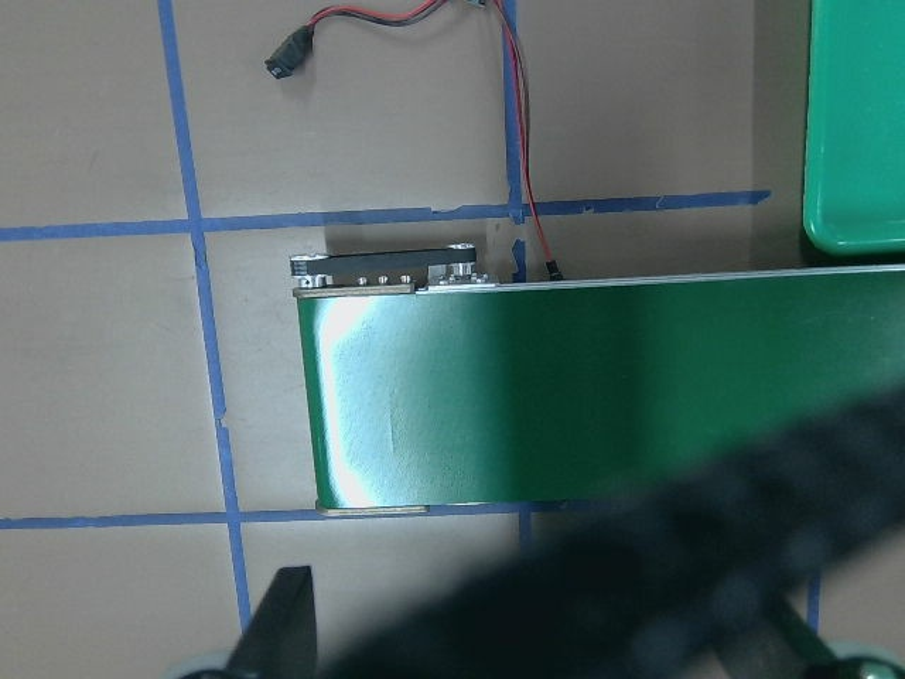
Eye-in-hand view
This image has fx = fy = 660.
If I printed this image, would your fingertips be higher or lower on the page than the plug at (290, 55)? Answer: Lower.
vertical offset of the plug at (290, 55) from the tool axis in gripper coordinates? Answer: Up by 21.8 centimetres.
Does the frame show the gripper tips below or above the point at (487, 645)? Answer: Above.
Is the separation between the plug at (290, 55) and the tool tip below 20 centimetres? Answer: No.
